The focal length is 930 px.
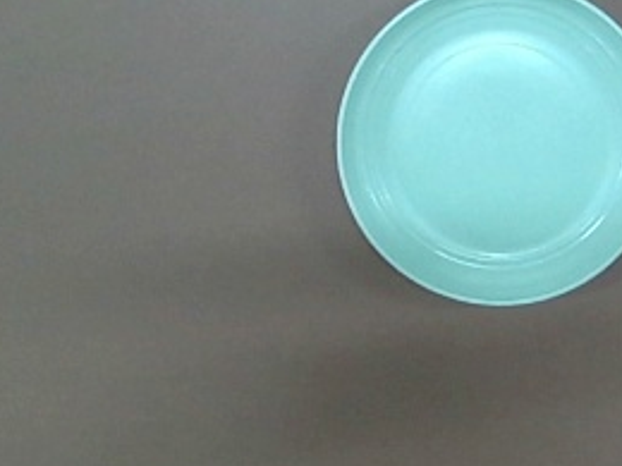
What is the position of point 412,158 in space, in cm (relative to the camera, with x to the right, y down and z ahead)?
(6.3, -4.6, 57.0)

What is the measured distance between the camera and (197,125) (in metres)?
0.591

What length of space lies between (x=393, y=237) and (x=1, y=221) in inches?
9.64

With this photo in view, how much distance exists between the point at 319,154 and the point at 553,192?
0.485 ft

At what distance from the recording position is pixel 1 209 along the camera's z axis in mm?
619

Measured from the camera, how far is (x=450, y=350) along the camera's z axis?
59.9 cm

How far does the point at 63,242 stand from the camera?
618mm

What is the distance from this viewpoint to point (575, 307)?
582 mm

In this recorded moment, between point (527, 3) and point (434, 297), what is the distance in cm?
19.4

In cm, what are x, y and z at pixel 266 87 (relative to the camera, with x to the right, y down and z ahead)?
(-2.6, -9.0, 58.0)

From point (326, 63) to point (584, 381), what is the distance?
0.862 feet

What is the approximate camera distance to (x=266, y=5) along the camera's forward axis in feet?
1.868

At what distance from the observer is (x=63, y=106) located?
1.967ft

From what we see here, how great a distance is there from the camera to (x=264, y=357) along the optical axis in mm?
616

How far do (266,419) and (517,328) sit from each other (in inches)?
6.80

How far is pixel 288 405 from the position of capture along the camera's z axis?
0.621m

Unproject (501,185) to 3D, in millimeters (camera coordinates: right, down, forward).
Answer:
(118, -29, 567)

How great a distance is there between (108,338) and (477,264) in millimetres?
239
